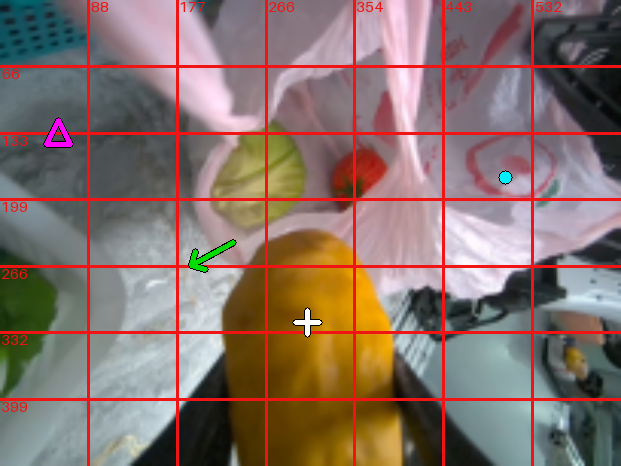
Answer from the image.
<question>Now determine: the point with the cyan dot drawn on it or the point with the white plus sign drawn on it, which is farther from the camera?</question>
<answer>point with the cyan dot drawn on it</answer>
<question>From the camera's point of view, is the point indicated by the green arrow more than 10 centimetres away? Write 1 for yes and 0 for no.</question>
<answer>1</answer>
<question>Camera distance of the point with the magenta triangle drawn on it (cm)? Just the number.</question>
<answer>21.1</answer>
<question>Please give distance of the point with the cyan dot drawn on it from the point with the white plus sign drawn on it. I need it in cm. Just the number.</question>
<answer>16.1</answer>
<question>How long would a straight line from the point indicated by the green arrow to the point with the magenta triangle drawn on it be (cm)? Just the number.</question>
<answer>14.6</answer>
